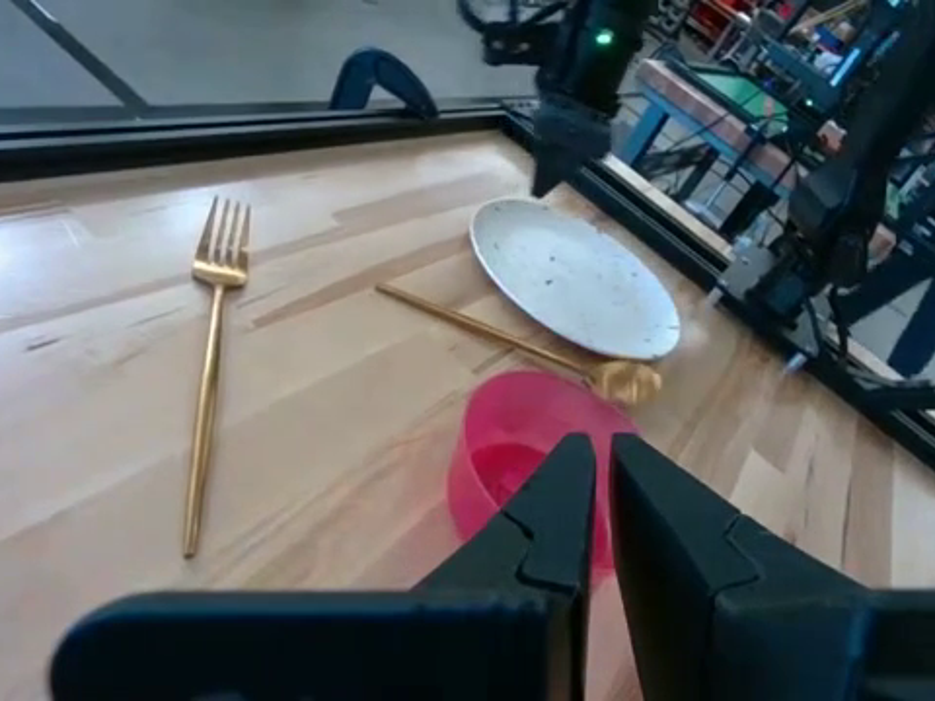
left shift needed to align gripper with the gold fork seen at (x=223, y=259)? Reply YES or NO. YES.
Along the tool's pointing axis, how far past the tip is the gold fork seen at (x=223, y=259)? The gold fork seen at (x=223, y=259) is 26.1 centimeters ahead.
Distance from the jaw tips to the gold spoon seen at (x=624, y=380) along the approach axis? The gold spoon seen at (x=624, y=380) is 33.9 centimeters ahead.
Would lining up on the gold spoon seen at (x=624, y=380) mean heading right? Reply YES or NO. YES.
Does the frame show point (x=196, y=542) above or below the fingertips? Point (x=196, y=542) appears below the fingertips in the frame.
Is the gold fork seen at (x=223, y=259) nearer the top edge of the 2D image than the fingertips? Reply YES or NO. YES.
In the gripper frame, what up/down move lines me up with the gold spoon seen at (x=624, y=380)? The gripper's vertical error to the gold spoon seen at (x=624, y=380), expressed in its own frame, is 12.2 centimeters down.
